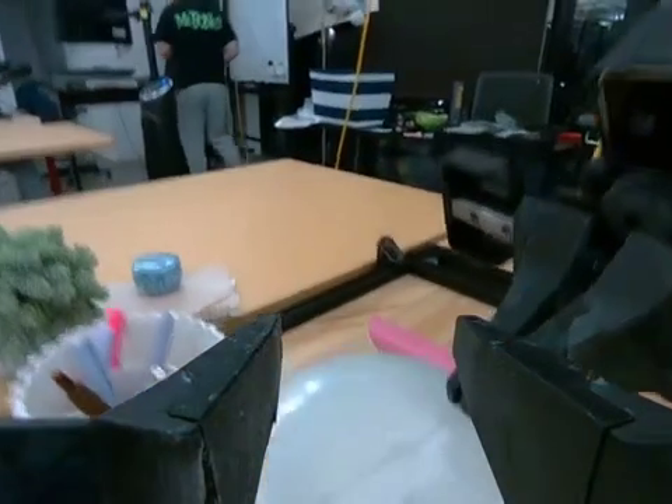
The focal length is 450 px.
<question>What depth would a depth sensor at the camera report for the spot at x=431, y=419? Report lengths in centimeters. Digits only.</question>
<answer>16.9</answer>
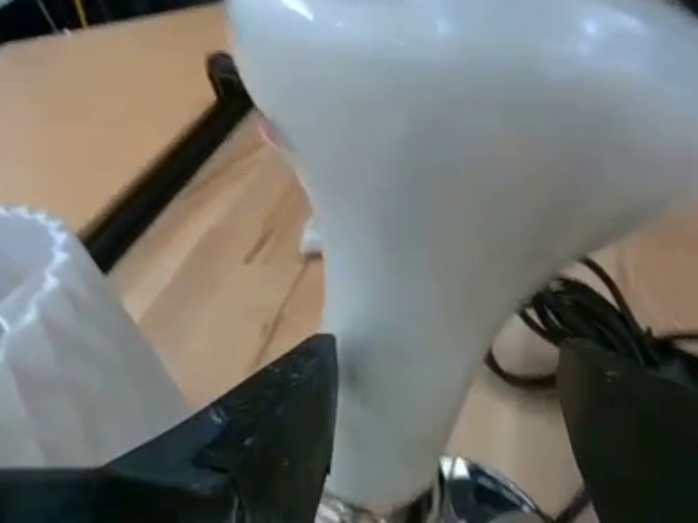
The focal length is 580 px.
<question>What depth would a depth sensor at the camera report for the spot at x=38, y=132? Report lengths in centimeters. Digits only.</question>
<answer>66.6</answer>
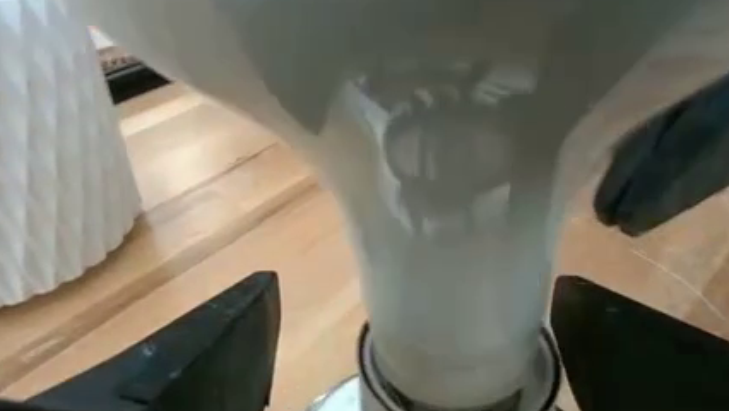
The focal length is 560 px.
<question>What depth would a depth sensor at the camera report for the spot at x=23, y=358? Report lengths in centimeters. Digits only.</question>
<answer>21.0</answer>
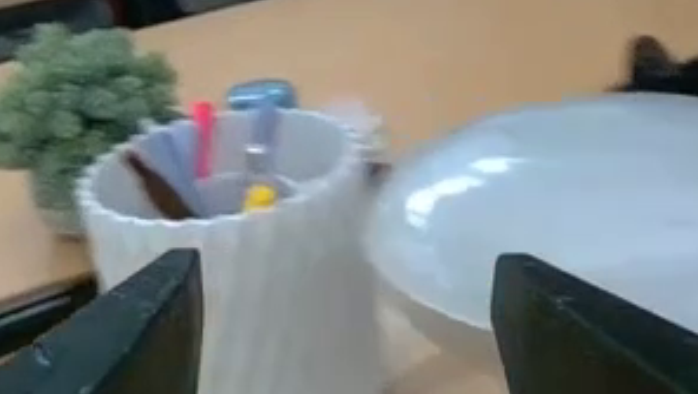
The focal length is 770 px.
<question>What depth would a depth sensor at the camera report for the spot at x=357, y=307? Report lengths in centimeters. Digits only.</question>
<answer>31.2</answer>
